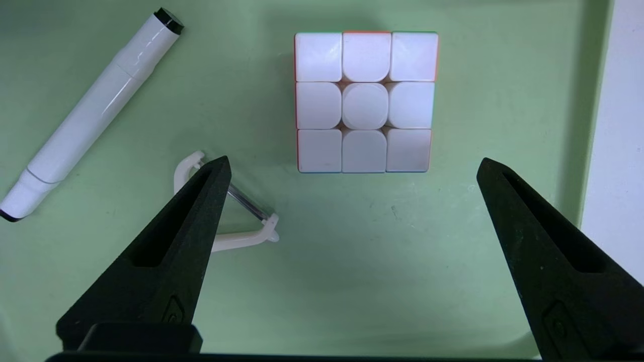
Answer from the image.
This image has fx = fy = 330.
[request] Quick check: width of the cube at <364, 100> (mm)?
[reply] 19 mm
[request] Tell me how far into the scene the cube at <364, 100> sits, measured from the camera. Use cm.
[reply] 13.4 cm
